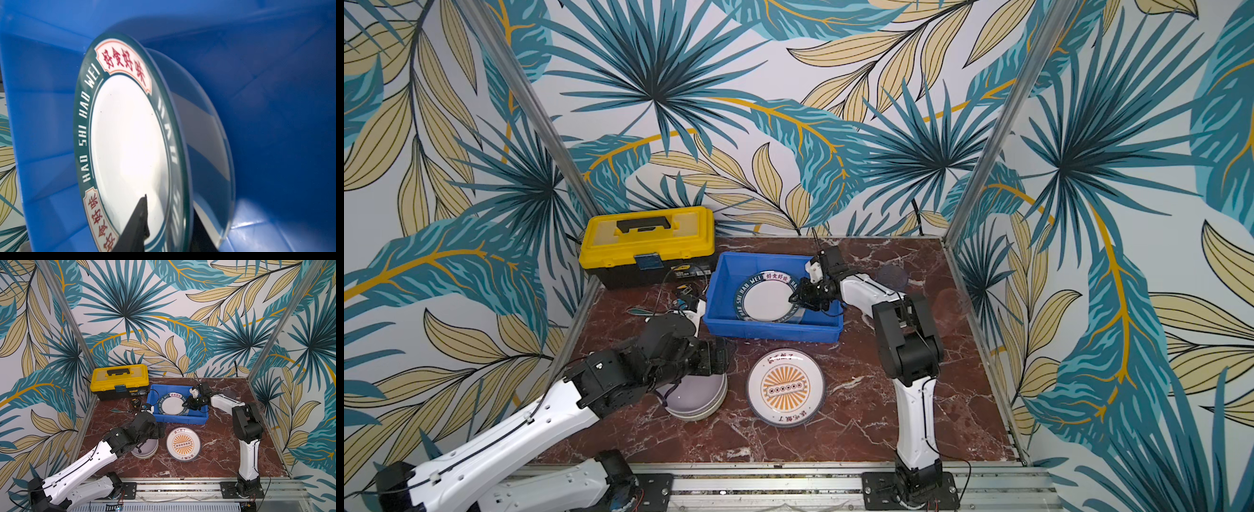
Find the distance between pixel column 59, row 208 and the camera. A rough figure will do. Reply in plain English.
About 21 centimetres from the camera.
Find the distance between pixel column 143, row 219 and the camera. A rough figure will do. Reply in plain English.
About 8 centimetres from the camera.
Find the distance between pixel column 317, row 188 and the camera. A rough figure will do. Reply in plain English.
About 8 centimetres from the camera.
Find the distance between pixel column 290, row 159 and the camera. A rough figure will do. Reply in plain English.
About 8 centimetres from the camera.
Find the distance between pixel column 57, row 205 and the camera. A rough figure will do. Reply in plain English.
About 21 centimetres from the camera.
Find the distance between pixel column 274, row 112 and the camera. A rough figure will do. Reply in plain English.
About 8 centimetres from the camera.
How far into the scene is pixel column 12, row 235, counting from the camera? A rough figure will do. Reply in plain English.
Around 53 centimetres.
